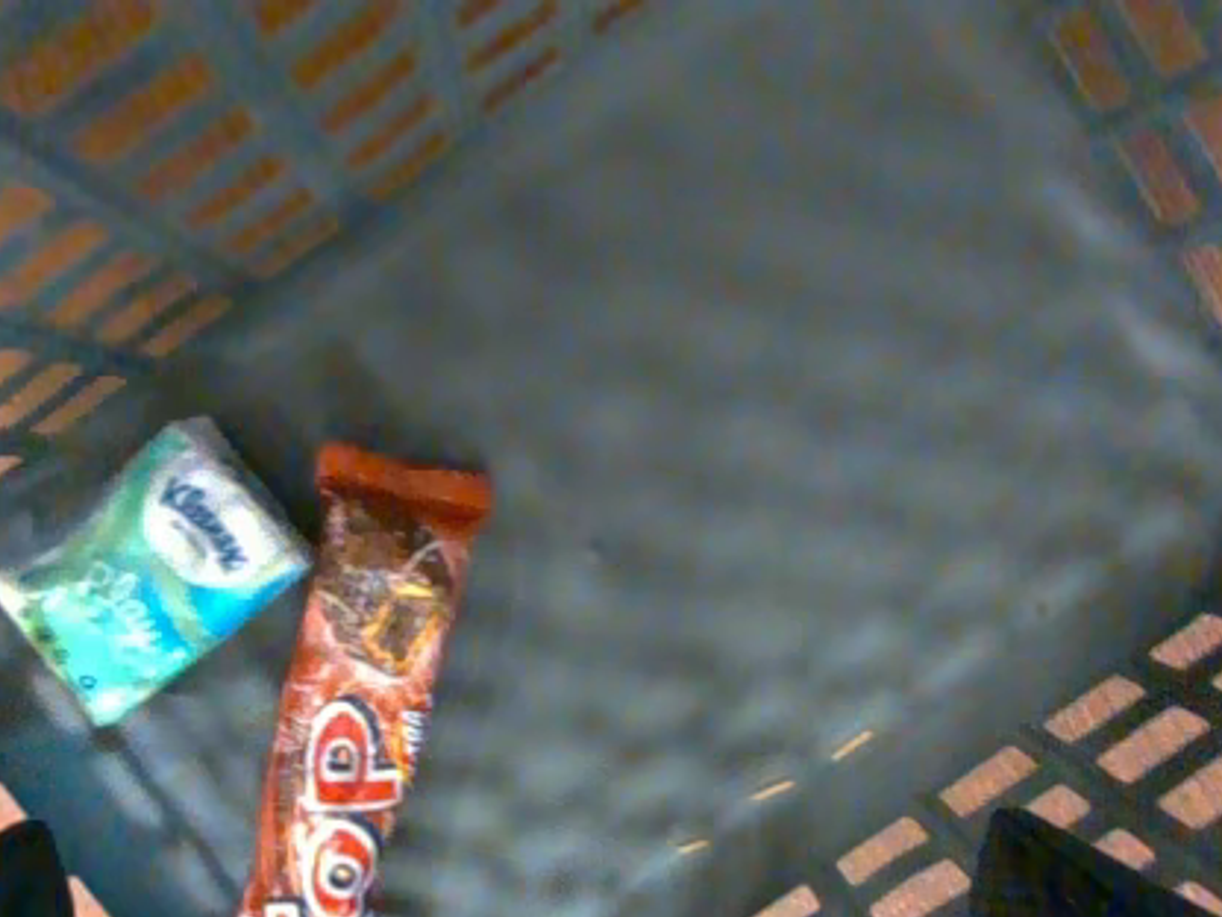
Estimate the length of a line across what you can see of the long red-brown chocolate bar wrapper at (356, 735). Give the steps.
Actual size ≈ 4.3 cm
Opposite edges: (280, 720), (418, 748)
Size in pixels = √((418 − 280)² + (748 − 720)²) = 141 px
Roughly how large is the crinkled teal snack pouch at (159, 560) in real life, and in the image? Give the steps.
Actual size ≈ 7.4 cm
Opposite edges: (43, 653), (257, 484)
Size in pixels = √((257 − 43)² + (653 − 484)²) = 273 px
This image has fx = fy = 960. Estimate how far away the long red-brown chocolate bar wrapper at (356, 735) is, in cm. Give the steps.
Depth = focal length × actual size ÷ size in pixels = 960 × 4.3 ÷ 141 = 29.3 cm
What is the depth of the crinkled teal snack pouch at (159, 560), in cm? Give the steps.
Depth = focal length × actual size ÷ size in pixels = 960 × 7.4 ÷ 273 = 26.0 cm
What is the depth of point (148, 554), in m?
0.252
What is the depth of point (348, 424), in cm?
28.0
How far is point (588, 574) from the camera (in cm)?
28.8
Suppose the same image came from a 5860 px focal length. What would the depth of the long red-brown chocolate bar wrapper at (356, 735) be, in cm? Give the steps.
Depth = focal length × actual size ÷ size in pixels = 5860 × 4.3 ÷ 141 = 178.7 cm
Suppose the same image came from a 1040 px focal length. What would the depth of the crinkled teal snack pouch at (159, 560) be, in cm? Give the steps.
Depth = focal length × actual size ÷ size in pixels = 1040 × 7.4 ÷ 273 = 28.2 cm
